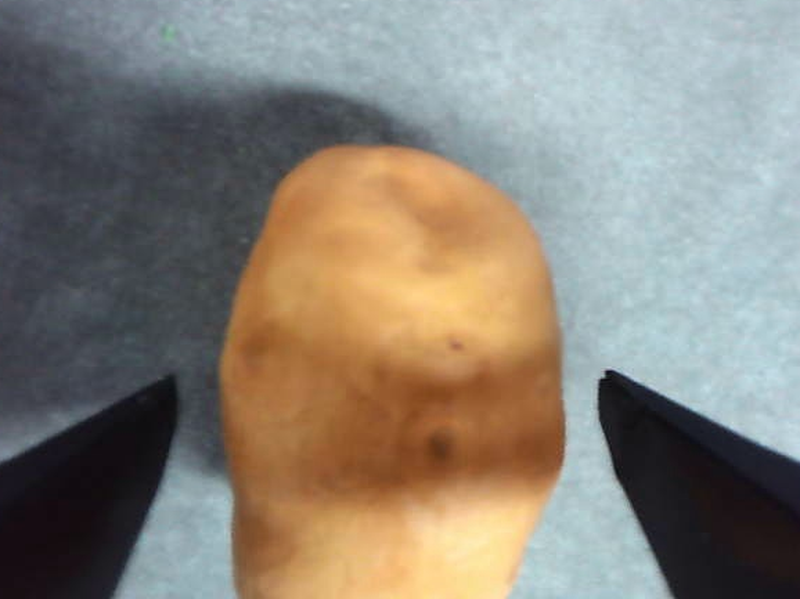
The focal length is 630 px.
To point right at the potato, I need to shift 0.1 centimetres right and 2.4 centimetres up.
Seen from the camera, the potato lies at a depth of 9.2 centimetres.
